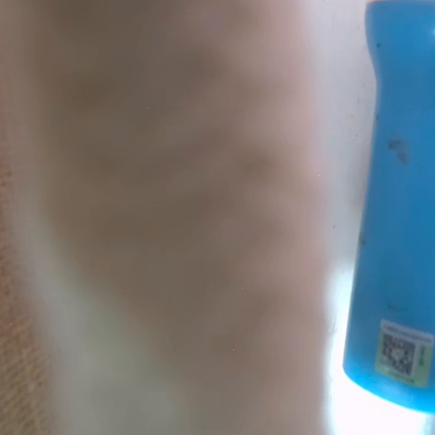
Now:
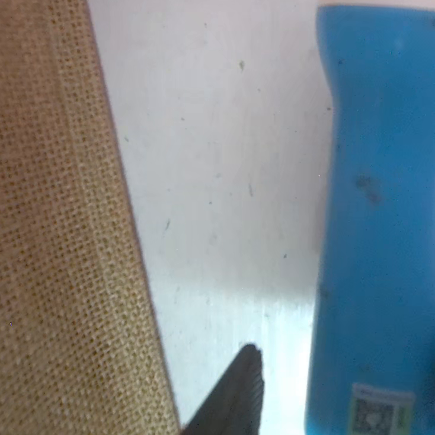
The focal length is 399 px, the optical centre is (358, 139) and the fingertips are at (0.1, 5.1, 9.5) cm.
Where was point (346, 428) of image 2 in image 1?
[375, 360]
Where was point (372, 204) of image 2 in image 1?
[402, 163]
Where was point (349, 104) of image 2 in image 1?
[386, 81]
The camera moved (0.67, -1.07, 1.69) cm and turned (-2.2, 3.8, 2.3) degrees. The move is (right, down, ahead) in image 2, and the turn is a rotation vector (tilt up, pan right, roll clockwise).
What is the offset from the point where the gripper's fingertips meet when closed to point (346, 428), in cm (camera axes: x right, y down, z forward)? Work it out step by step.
Match in image 1: (375, 360)
Lens distortion: small
Corrected for the turn = (375, 360) rotated by (2.2, -3.8, -2.3) degrees = (357, 340)
Parallax in y = 340 - 428 = -88 px
Pixels from centre = 340 - 139 = 201 px
Depth = (focal length × move down - pixels from centre × move ahead) / parallax = (399 × (-1.07) - 201 × 1.69) / (-88) = (-426.93 - 339.69) / (-88) = -766.62 / (-88) = 8.7 cm
Right of the camera ≈ -0.2 cm
Down from the camera ≈ 5.9 cm
Offset = (right, down, depth) - fingertips = (-0.2, 5.9, 8.7) - (0.1, 5.1, 9.5) = (-0.3, 0.8, -0.8) cm
Between the fingers? yes
